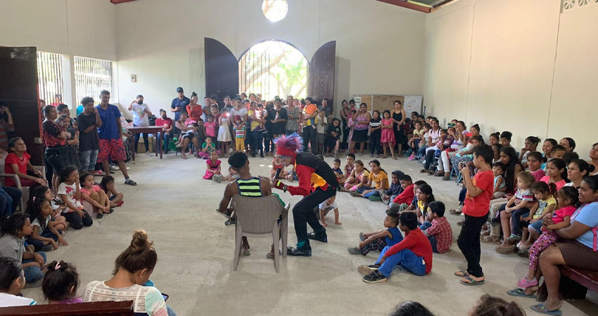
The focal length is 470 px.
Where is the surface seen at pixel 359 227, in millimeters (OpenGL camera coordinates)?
(704, -810, -5387)

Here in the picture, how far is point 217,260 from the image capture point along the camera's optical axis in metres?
4.35

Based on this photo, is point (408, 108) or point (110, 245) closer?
point (110, 245)

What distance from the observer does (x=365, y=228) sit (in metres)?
5.37

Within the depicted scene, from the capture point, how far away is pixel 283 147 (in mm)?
4312

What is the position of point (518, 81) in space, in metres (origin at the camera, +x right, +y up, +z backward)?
(3.68, 1.28, -7.82)

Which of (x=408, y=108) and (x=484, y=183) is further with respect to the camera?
(x=408, y=108)

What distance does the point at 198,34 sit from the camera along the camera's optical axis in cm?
1168

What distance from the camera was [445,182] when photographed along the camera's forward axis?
8.00 metres

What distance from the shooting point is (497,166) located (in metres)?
5.53

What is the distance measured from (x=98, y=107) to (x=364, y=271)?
16.4ft

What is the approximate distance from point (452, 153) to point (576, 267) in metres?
5.04

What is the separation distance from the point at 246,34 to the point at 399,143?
4.70 metres

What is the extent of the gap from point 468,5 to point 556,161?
235 inches

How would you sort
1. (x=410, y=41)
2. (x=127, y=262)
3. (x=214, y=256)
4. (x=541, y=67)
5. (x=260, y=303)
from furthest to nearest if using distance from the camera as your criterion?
(x=410, y=41)
(x=541, y=67)
(x=214, y=256)
(x=260, y=303)
(x=127, y=262)

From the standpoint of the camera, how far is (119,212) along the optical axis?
5848 mm

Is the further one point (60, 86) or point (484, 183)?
point (60, 86)

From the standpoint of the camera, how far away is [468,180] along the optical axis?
3.65 meters

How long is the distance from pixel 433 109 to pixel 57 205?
29.1ft

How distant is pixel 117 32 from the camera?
1163cm

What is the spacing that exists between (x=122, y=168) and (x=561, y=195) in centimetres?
600

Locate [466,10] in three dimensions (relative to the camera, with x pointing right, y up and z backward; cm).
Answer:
(347, 306, -966)

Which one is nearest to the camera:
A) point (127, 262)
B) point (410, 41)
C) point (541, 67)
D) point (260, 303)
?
point (127, 262)
